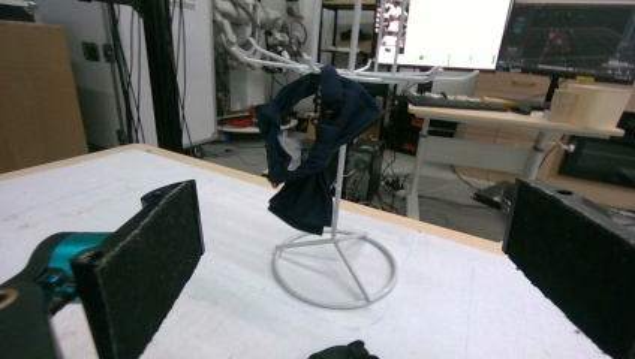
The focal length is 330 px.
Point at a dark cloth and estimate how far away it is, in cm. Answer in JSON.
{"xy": [300, 204], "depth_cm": 24.5}
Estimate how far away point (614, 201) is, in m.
2.126
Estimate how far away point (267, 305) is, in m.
0.301
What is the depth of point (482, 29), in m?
1.515
